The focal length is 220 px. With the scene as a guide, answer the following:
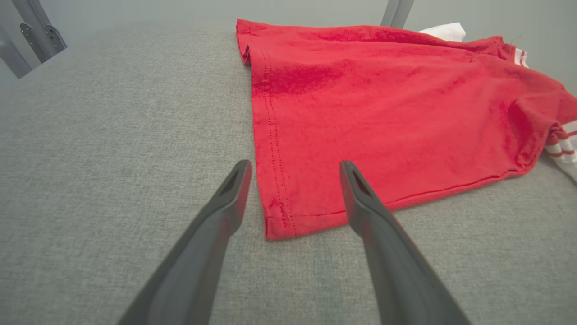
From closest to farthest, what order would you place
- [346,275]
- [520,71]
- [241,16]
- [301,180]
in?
[346,275] < [301,180] < [520,71] < [241,16]

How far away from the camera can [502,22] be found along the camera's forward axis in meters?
0.63

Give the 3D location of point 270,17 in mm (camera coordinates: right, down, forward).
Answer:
(-51, -386, 614)

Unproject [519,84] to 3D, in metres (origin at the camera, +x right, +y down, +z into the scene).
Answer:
(0.274, -0.084, 0.246)

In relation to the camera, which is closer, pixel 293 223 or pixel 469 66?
pixel 293 223

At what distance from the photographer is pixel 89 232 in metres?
0.12

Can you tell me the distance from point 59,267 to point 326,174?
0.16m

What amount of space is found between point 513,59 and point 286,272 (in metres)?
0.47

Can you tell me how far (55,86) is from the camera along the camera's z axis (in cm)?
20.5

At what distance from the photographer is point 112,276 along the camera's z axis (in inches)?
4.32

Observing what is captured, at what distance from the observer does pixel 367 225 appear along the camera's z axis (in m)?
0.07

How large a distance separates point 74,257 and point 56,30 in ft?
2.82

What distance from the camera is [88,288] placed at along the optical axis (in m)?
0.11

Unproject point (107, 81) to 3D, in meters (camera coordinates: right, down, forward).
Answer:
(-0.179, -0.073, 0.211)

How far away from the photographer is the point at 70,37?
62.6 cm

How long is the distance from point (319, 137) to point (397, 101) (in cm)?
9.6

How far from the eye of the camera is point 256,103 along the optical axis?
0.19 metres

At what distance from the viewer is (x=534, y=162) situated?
172mm

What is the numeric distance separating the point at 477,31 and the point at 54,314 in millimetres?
1003

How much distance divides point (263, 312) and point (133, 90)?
0.21 meters

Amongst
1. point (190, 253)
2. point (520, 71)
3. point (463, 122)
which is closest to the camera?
point (190, 253)

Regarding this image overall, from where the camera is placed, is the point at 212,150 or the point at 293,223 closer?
the point at 293,223

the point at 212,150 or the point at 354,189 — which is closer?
the point at 354,189
